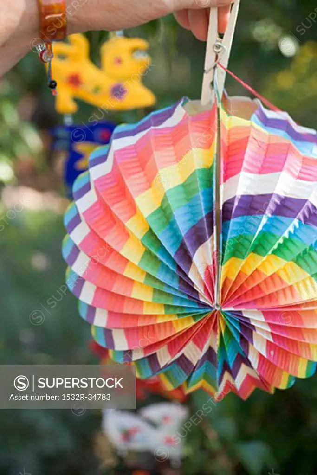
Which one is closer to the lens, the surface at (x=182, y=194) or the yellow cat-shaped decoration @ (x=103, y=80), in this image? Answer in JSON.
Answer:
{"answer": "surface at (x=182, y=194)"}
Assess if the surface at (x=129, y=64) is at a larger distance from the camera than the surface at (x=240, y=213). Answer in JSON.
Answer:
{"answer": true}
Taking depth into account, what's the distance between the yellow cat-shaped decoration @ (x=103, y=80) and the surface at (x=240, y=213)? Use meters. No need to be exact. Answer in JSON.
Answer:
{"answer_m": 0.43}
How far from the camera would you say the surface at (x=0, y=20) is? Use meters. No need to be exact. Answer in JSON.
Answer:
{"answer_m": 0.70}
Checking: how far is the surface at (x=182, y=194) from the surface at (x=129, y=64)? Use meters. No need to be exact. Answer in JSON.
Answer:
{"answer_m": 0.40}
